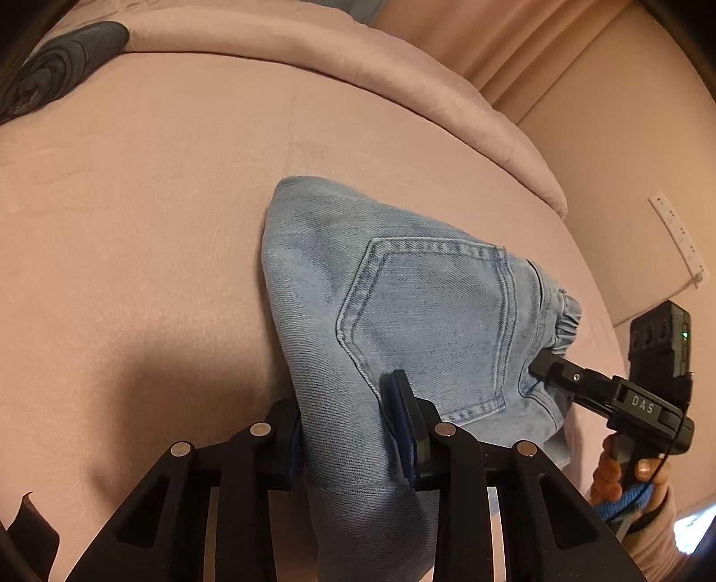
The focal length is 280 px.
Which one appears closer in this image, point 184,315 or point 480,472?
point 480,472

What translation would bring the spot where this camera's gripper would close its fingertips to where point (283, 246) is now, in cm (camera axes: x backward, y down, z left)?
(-0.2, -6.2, 3.6)

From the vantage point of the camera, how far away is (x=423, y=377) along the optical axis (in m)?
0.123

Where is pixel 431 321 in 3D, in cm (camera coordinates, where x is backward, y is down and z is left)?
(-12.8, 1.0, -3.6)

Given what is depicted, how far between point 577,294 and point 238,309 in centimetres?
53.1

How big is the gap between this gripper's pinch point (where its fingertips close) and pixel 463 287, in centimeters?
6.9

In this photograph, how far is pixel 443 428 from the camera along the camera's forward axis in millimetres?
75

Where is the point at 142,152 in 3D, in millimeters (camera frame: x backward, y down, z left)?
(-128, -104, 149)

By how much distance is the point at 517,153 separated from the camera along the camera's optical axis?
47.3 cm

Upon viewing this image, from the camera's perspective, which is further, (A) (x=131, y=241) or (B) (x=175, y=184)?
(B) (x=175, y=184)

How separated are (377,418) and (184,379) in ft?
0.270

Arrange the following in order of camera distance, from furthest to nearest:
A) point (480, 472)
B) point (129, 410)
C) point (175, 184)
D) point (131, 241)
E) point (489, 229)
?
point (489, 229) > point (175, 184) > point (131, 241) > point (129, 410) > point (480, 472)

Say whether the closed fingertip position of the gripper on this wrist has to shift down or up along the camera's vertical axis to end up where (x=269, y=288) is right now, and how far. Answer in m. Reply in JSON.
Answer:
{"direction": "up", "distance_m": 0.041}

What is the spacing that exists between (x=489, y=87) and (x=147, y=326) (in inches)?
53.94

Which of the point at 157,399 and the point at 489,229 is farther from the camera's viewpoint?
the point at 489,229

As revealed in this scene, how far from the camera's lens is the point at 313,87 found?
0.910 feet

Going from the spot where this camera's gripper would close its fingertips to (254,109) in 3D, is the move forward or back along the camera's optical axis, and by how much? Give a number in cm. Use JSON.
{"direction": "forward", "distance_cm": 7.2}

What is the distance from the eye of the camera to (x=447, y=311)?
5.13 inches

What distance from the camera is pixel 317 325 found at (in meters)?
0.111

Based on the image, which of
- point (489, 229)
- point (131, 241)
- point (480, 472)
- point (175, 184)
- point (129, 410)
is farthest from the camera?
point (489, 229)

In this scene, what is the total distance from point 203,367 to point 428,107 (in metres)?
0.497

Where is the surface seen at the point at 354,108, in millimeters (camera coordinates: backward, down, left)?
(-292, -247, 2)

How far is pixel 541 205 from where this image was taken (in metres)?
0.544

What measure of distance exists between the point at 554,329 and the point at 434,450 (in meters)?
0.128

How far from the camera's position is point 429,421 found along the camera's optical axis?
0.081 meters

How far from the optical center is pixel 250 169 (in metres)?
0.168

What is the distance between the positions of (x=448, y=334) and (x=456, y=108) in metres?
0.472
